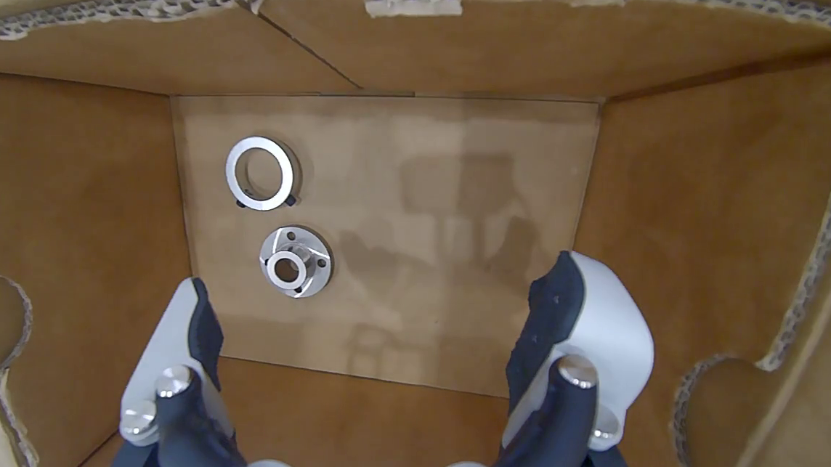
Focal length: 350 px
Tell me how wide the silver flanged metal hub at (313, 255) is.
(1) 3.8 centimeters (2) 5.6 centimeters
2
